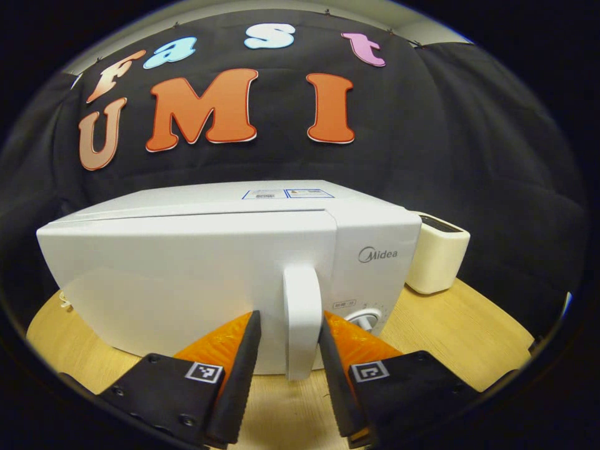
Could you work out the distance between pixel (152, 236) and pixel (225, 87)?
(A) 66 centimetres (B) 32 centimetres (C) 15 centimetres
(A) 66 centimetres

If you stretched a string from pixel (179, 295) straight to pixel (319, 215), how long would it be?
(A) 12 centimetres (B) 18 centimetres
(A) 12 centimetres

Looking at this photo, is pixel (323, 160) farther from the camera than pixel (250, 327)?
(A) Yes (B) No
(A) Yes

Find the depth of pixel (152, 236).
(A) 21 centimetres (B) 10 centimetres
(B) 10 centimetres

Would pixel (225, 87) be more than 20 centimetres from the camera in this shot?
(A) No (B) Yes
(B) Yes

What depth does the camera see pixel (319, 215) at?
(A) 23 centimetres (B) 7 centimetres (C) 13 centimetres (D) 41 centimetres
(C) 13 centimetres

